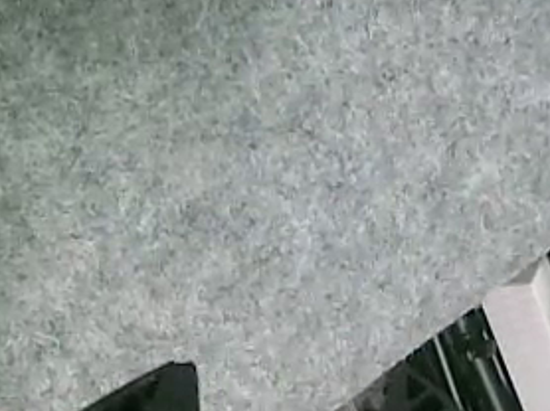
**Between the spot at pixel [12, 143] and the spot at pixel [155, 91], how far is it in cm?**
3.7

**How much distance separates the camera from the spot at pixel [12, 143] in cm?**
21.0

**Give the depth of the spot at pixel [70, 240] relative to the camera. [cm]**
21.8

**Next, the distance between the spot at pixel [347, 277] and the spot at pixel [70, 240]. [cm]**
8.1

